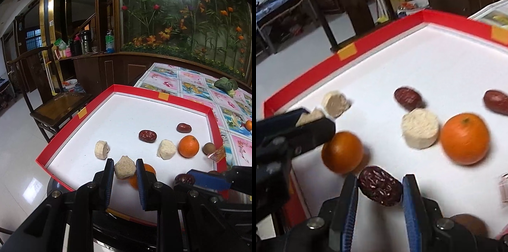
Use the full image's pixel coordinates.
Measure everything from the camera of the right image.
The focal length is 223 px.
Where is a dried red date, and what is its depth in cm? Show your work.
Position in the image: (381, 186)
Opposite edges: (371, 200), (389, 173)
Apparent size = sqrt((389 - 371)^2 + (200 - 173)^2) = 32 px
Physical size: about 1.8 cm
Distance from the camera = focal length * physical size / apparent size = 223 * 1.8 / 32 = 12.5 cm
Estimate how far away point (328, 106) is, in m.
0.208
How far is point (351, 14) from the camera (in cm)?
102.6
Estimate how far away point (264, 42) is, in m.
3.203
